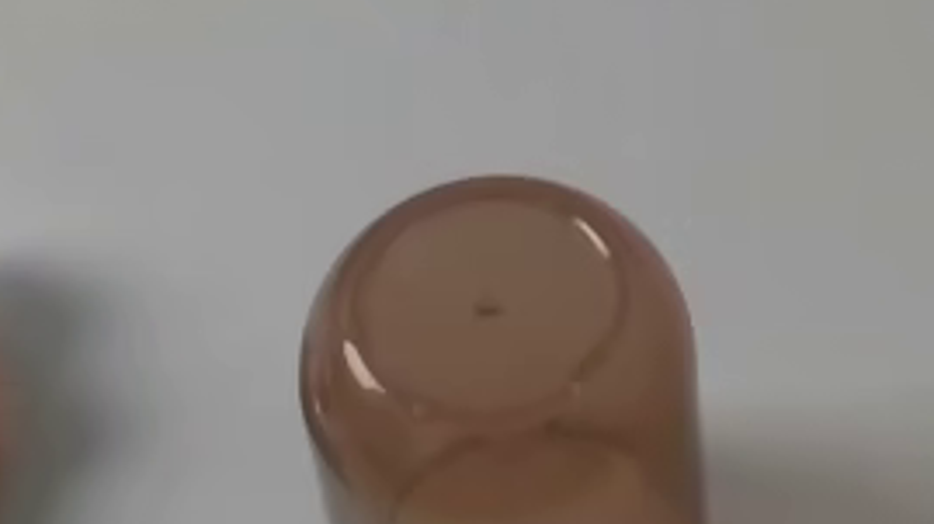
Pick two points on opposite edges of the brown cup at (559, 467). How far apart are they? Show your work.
Actual size ≈ 6.0 cm
Endpoints: (320, 485), (698, 458)
Size in pixels = √((698 − 320)² + (485 − 458)²) = 379 px
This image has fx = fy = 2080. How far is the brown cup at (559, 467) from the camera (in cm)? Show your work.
Distance from the camera = focal length × actual size / size in pixels = 2080 × 6.0 / 379 = 32.9 cm
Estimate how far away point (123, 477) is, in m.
0.409
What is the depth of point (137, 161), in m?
0.463
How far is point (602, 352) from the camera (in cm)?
31.3
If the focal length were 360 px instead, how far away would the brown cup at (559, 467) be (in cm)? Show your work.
Distance from the camera = focal length × actual size / size in pixels = 360 × 6.0 / 379 = 5.7 cm
